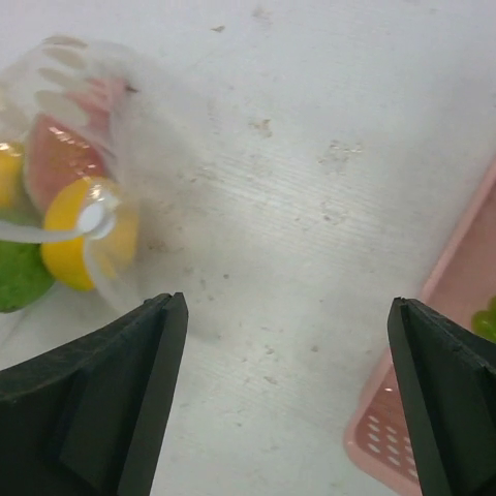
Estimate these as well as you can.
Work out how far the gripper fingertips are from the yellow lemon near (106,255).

Around 4.6 inches to the yellow lemon near (106,255).

